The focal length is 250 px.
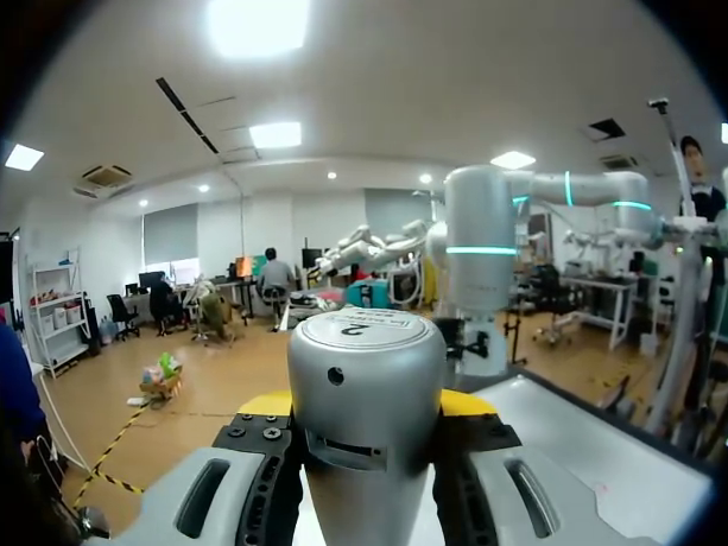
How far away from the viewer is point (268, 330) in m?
3.684

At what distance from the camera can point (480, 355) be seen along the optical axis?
0.938 feet

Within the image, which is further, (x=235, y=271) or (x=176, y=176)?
(x=235, y=271)

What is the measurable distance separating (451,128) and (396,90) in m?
1.100

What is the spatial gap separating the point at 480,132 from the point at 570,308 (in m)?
2.532

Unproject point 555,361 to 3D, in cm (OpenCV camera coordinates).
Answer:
(187.2, 84.8, 182.9)

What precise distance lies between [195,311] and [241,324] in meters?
0.900

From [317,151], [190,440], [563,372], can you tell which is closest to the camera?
[190,440]

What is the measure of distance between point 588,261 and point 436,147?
8.988 ft

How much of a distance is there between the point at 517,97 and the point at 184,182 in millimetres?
4610

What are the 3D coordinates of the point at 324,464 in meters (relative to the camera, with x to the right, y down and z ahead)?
(-0.014, 0.064, 0.066)

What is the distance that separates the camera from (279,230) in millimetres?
4602

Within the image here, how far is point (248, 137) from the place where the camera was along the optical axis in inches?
98.95

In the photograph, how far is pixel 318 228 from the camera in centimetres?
476.7

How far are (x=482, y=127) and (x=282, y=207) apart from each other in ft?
12.242

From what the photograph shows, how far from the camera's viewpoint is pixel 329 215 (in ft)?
15.760

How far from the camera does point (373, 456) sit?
2.44 inches

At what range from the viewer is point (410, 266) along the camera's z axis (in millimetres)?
4504

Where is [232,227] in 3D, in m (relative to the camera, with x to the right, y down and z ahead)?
(-2.575, -0.914, 4.392)

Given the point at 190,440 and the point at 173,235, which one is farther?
the point at 173,235

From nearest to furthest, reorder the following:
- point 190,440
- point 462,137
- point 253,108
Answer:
point 190,440 < point 253,108 < point 462,137

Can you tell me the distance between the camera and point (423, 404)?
2.59 inches
